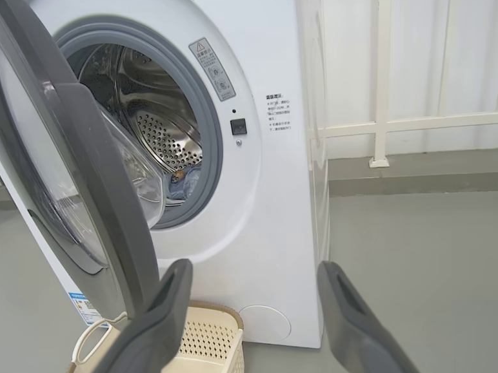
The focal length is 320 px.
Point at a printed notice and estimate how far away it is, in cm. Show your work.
Location: (278, 102)
Edge pixels: (277, 93), (279, 130)
Apparent size = sqrt((279 - 277)**2 + (130 - 93)**2) = 37 px
Physical size ~ 4.5 cm
Depth = focal length * physical size / apparent size = 320 * 4.5 / 37 = 38.9 cm
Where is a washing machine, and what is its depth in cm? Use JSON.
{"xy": [140, 91], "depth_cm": 76.6}
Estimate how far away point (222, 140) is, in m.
0.458
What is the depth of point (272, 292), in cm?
55.0
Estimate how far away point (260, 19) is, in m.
0.358
